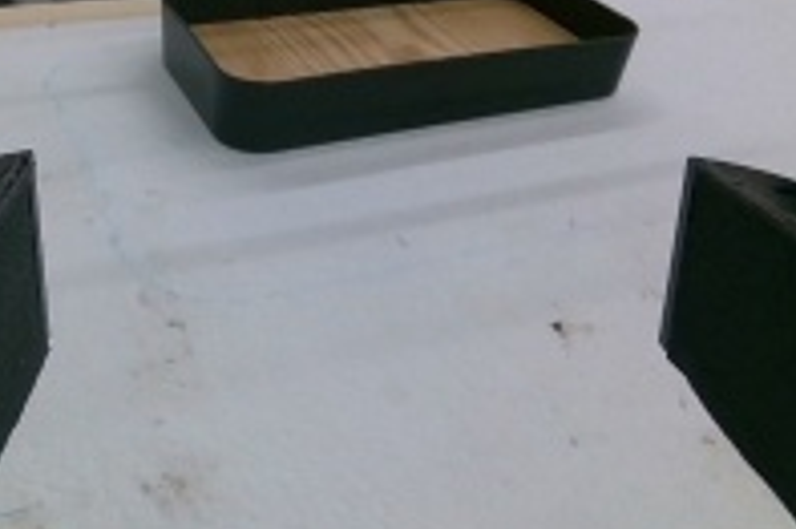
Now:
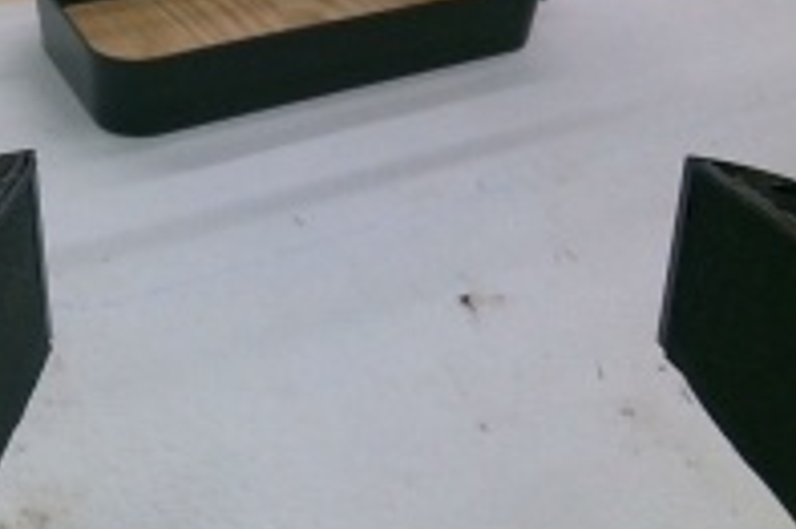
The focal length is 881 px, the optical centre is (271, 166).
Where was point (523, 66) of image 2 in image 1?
[613, 113]
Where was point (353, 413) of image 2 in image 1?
[454, 418]
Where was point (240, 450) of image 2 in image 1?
[353, 441]
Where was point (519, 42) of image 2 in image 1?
[609, 90]
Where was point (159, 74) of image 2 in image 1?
[279, 97]
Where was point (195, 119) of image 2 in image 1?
[306, 140]
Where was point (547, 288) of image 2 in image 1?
[633, 322]
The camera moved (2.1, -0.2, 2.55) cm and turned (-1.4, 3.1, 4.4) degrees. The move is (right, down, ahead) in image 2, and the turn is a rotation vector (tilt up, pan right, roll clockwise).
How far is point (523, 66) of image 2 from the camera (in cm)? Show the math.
Same point in image 1: (613, 113)
Lens distortion: small
Corrected for the turn = (613, 113) rotated by (1.4, -3.1, -4.4) degrees = (554, 69)
Shift in x = 554 - 523 = 31 px
Pixels from centre = 554 - 271 = 283 px
Depth = (focal length × move right - pixels from centre × move ahead) / shift = (881 × 2.1 - 283 × 2.55) / 31 = (1850.1 - 721.65) / 31 = 1128.45 / 31 = 36.4 cm
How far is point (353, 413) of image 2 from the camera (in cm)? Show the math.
Same point in image 1: (454, 418)
Lens distortion: small
Corrected for the turn = (454, 418) rotated by (1.4, -3.1, -4.4) degrees = (421, 380)
Shift in x = 421 - 353 = 68 px
Pixels from centre = 421 - 271 = 150 px
Depth = (focal length × move right - pixels from centre × move ahead) / shift = (881 × 2.1 - 150 × 2.55) / 68 = (1850.1 - 382.5) / 68 = 1467.6 / 68 = 21.6 cm
